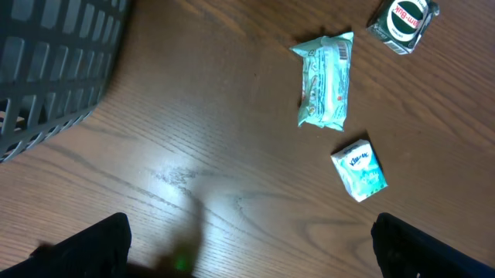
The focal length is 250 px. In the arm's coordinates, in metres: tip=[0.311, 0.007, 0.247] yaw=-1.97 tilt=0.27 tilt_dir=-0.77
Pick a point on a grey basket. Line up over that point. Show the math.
Grey basket: at (53, 62)
Spot straight below the gripper: (230, 126)
Gap right in the image: about -0.126 m
Gap up in the image: about 0.068 m
Image right, in the arm's axes = (cos(yaw), sin(yaw)) = (cos(-1.97), sin(-1.97)) = (-0.389, -0.921)
Image up, in the arm's axes = (-sin(yaw), cos(yaw)) = (0.921, -0.389)
Move = gap right * image right + gap up * image up = -0.126 * (-0.389, -0.921) + 0.068 * (0.921, -0.389) = (0.112, 0.090) m
Goal = tip + move = (0.311, 0.007) + (0.112, 0.090) = (0.423, 0.097) m
Length of the move = sqrt(0.112^2 + 0.090^2) = 0.144 m
Lined up before moving (within 0.02 m)? 0.144 >= 0.02, so no
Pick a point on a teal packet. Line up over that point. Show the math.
Teal packet: at (325, 81)
Spot straight below the gripper: (230, 126)
Gap right in the image: about 0.115 m
Gap up in the image: about 0.062 m
Image right, in the arm's axes = (cos(yaw), sin(yaw)) = (cos(-1.97), sin(-1.97)) = (-0.389, -0.921)
Image up, in the arm's axes = (-sin(yaw), cos(yaw)) = (0.921, -0.389)
Move = gap right * image right + gap up * image up = 0.115 * (-0.389, -0.921) + 0.062 * (0.921, -0.389) = (0.012, -0.130) m
Goal = tip + move = (0.311, 0.007) + (0.012, -0.130) = (0.323, -0.123) m
Length of the move = sqrt(0.012^2 + (-0.130)^2) = 0.131 m
Lined up before moving (within 0.02 m)? 0.131 >= 0.02, so no
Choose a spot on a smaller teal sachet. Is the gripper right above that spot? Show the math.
Smaller teal sachet: at (360, 170)
Spot straight below the gripper: (230, 126)
Gap right in the image: about 0.175 m
Gap up in the image: about -0.055 m
Image right, in the arm's axes = (cos(yaw), sin(yaw)) = (cos(-1.97), sin(-1.97)) = (-0.389, -0.921)
Image up, in the arm's axes = (-sin(yaw), cos(yaw)) = (0.921, -0.389)
Move = gap right * image right + gap up * image up = 0.175 * (-0.389, -0.921) + (-0.055) * (0.921, -0.389) = (-0.119, -0.140) m
Goal = tip + move = (0.311, 0.007) + (-0.119, -0.140) = (0.192, -0.133) m
Length of the move = sqrt((-0.119)^2 + (-0.140)^2) = 0.184 m
Lined up (within 0.02 m)? 0.184 >= 0.02, so no
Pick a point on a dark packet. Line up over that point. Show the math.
Dark packet: at (402, 22)
Spot straight below the gripper: (230, 126)
Gap right in the image: about 0.211 m
Gap up in the image: about 0.135 m
Image right, in the arm's axes = (cos(yaw), sin(yaw)) = (cos(-1.97), sin(-1.97)) = (-0.389, -0.921)
Image up, in the arm's axes = (-sin(yaw), cos(yaw)) = (0.921, -0.389)
Move = gap right * image right + gap up * image up = 0.211 * (-0.389, -0.921) + 0.135 * (0.921, -0.389) = (0.042, -0.247) m
Goal = tip + move = (0.311, 0.007) + (0.042, -0.247) = (0.353, -0.240) m
Length of the move = sqrt(0.042^2 + (-0.247)^2) = 0.251 m
Lined up before moving (within 0.02 m)? 0.251 >= 0.02, so no
